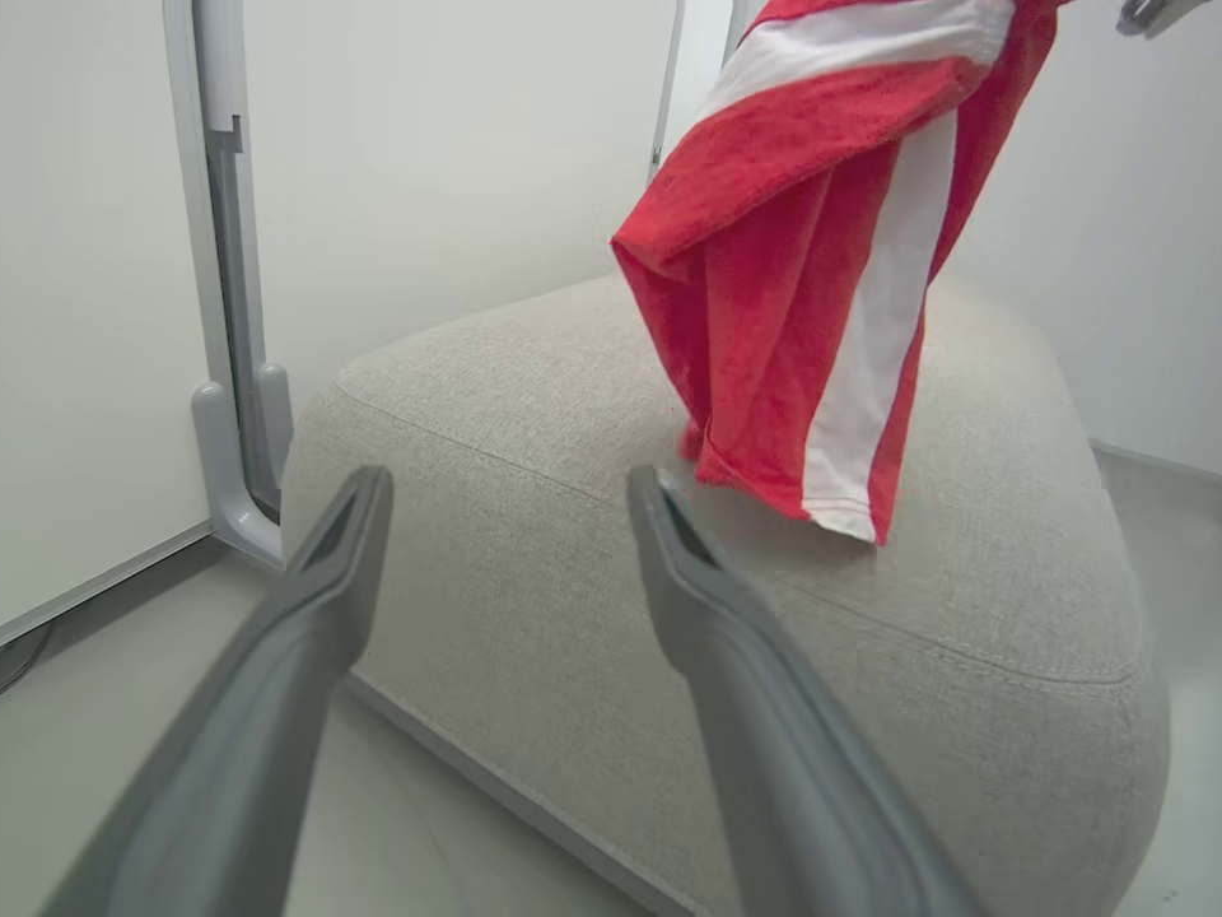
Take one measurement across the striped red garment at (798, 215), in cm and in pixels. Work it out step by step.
Actual size ≈ 12.9 cm
Opposite edges: (660, 170), (940, 263)
Size in pixels = sqrt((940 - 660)^2 + (263 - 170)^2) = 295 px
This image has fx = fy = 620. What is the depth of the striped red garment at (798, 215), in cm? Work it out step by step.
Depth = focal length * actual size / size in pixels = 620 * 12.9 / 295 = 27.1 cm
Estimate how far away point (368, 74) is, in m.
0.699
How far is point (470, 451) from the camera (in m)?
0.387
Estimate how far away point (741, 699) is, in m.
0.062
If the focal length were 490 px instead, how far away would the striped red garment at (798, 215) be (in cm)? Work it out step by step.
Depth = focal length * actual size / size in pixels = 490 * 12.9 / 295 = 21.4 cm
